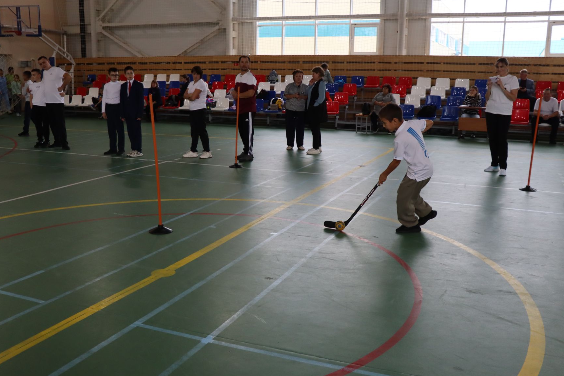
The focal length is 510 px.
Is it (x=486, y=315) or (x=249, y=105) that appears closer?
(x=486, y=315)

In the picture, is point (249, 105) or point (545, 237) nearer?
point (545, 237)

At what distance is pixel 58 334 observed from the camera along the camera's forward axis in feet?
10.8

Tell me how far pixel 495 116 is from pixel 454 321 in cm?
634

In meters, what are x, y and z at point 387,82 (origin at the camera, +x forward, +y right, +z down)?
(18.70, 3.86, -3.85)

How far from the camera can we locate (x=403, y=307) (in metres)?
3.79

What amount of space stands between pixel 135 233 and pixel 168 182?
277cm

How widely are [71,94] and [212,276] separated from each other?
870 inches

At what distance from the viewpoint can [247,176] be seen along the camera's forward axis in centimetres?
862

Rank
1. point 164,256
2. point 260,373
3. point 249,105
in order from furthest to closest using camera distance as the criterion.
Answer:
point 249,105 → point 164,256 → point 260,373

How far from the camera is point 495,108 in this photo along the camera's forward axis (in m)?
8.91

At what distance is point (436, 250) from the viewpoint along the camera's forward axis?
5.10 m

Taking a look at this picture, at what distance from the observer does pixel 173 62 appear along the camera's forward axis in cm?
2241

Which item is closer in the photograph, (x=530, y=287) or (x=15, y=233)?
(x=530, y=287)

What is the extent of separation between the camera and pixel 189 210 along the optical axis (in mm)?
6440

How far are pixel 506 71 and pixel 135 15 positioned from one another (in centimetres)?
2011

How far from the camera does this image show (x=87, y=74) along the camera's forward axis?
2402cm

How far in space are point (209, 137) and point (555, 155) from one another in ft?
28.6

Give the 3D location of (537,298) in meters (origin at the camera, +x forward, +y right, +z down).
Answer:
(3.98, 1.98, 0.86)

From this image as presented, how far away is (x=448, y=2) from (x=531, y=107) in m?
7.19

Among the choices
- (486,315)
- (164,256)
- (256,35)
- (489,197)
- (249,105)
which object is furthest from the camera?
(256,35)

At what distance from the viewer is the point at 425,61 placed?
18.5m

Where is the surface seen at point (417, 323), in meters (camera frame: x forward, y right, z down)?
(3.54, 0.94, 0.94)
